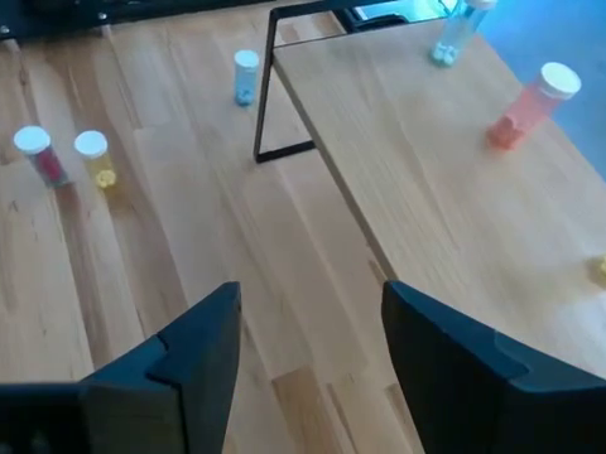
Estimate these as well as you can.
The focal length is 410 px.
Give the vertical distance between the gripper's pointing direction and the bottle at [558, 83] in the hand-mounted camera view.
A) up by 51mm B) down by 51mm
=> A)
